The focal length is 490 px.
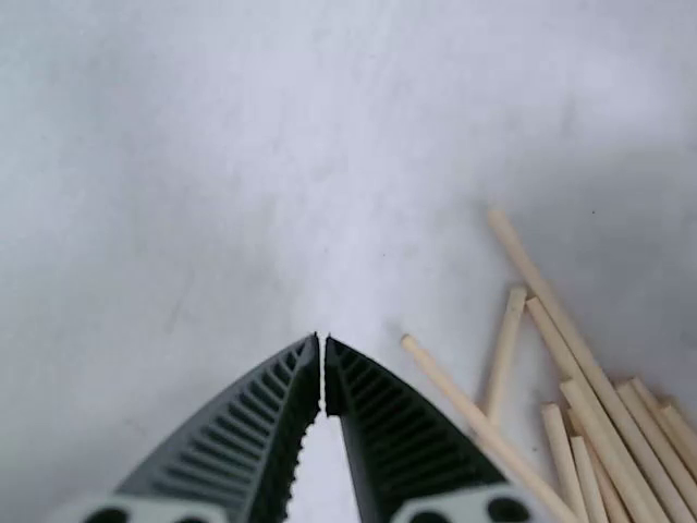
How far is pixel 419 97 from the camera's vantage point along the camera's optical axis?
0.531ft

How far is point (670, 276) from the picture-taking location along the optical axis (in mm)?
154

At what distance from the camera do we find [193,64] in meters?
0.164

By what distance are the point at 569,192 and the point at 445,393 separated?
0.243 ft

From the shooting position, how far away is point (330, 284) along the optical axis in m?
0.156

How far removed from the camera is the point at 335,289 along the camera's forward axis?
155mm

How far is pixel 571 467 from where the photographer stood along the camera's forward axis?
5.74 inches

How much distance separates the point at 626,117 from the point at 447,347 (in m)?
0.093

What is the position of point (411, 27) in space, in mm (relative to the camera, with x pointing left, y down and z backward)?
(-24, -75, -164)

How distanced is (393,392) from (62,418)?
0.367 ft

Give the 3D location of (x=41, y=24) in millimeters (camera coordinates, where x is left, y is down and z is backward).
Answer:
(100, -78, -168)

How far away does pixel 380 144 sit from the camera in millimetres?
161

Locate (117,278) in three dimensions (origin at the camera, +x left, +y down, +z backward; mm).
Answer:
(70, 7, -158)

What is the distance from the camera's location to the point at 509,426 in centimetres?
14.9

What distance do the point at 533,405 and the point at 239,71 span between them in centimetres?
14.0

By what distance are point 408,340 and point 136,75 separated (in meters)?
0.124

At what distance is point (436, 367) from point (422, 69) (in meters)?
0.096

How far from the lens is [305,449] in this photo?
15.2 centimetres
